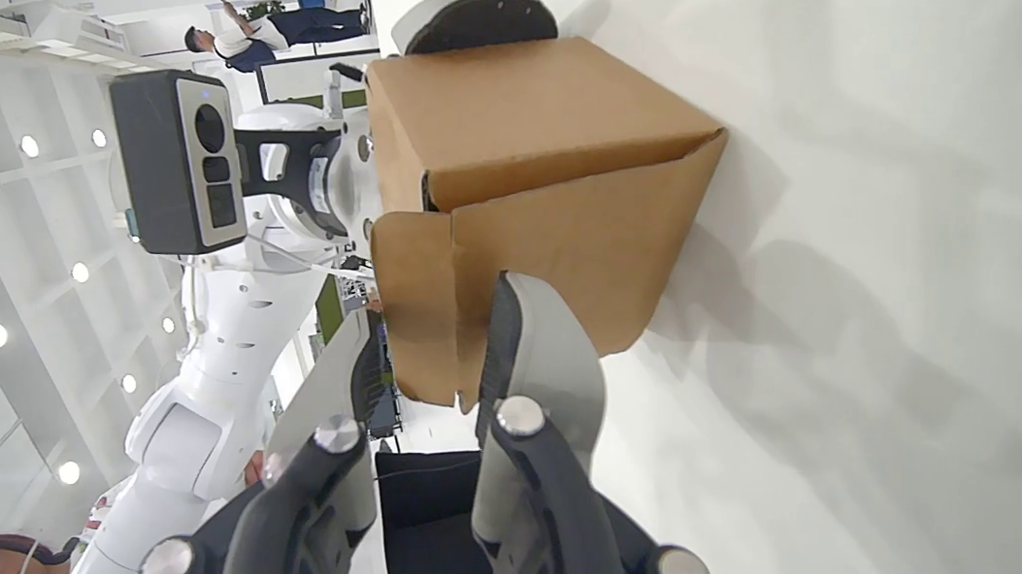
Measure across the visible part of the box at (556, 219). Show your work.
Real span ≈ 9.3 cm
Opposite edges: (372, 240), (699, 203)
Apparent span = √((699 − 372)² + (240 − 203)²) = 329 px
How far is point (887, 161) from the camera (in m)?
0.083
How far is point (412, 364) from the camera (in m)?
0.139
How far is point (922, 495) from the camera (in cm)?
8.9
